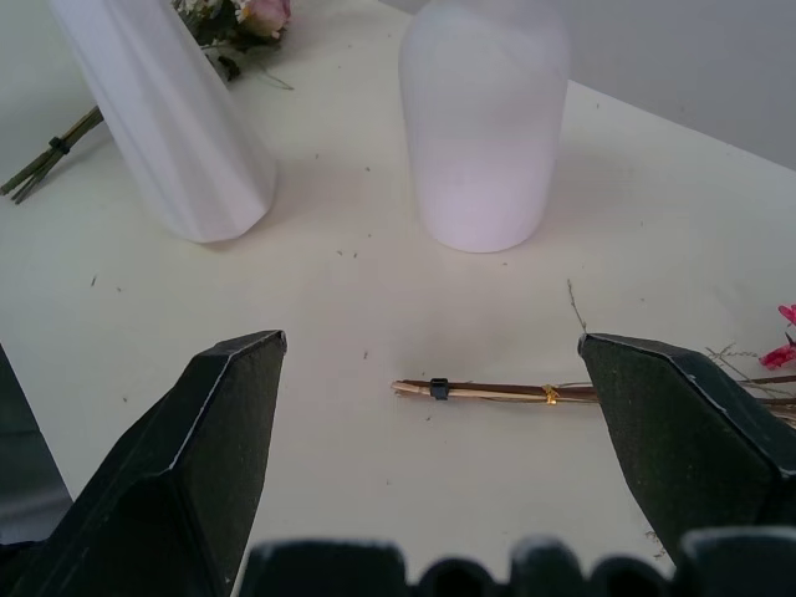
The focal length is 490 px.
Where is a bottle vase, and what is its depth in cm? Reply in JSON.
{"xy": [484, 117], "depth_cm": 20.7}
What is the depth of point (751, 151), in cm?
30.8
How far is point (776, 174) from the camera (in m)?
0.29
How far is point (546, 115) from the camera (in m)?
0.22
